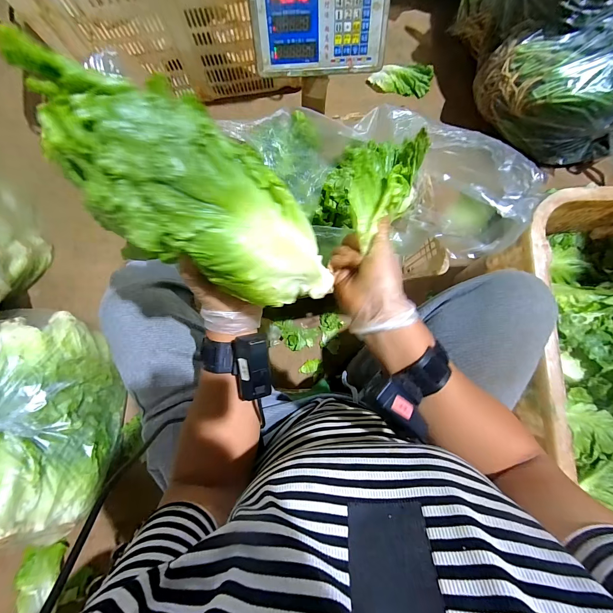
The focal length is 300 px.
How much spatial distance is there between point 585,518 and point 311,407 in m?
0.304

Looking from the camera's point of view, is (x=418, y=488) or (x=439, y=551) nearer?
(x=439, y=551)

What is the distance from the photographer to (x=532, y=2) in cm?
64.8

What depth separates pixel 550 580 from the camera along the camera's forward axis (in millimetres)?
158

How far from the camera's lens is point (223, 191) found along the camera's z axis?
0.737 feet

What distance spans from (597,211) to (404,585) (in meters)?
0.631

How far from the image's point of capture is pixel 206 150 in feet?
0.701

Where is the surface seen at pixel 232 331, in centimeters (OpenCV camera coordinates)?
(-8.2, 2.8, 33.1)

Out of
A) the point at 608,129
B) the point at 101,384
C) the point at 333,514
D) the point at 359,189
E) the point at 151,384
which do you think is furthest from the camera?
the point at 608,129

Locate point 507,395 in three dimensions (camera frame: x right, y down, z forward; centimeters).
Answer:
(27.5, 12.1, 40.7)

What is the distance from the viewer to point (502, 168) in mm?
354

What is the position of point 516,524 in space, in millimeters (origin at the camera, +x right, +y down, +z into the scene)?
(131, 136, 186)

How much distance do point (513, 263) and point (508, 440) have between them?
0.363m

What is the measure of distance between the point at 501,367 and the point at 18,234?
1057 millimetres

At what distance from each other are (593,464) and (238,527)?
581mm

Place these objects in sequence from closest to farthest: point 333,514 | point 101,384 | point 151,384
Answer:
point 333,514, point 151,384, point 101,384

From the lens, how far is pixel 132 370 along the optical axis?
40.6 cm

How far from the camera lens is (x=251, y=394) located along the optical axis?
1.040 feet

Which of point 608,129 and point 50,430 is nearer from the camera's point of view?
point 50,430

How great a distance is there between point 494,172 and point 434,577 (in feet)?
1.288

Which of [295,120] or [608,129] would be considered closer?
[295,120]

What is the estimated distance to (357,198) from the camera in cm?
32.2

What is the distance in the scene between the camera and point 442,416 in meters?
0.299
